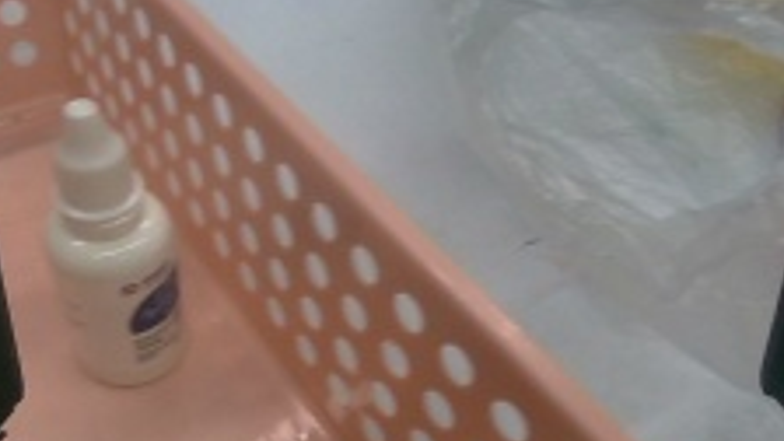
[request] Is the small white dropper bottle @ (110, 267) more than 0.6 inches in width? Yes or no?
[reply] Yes
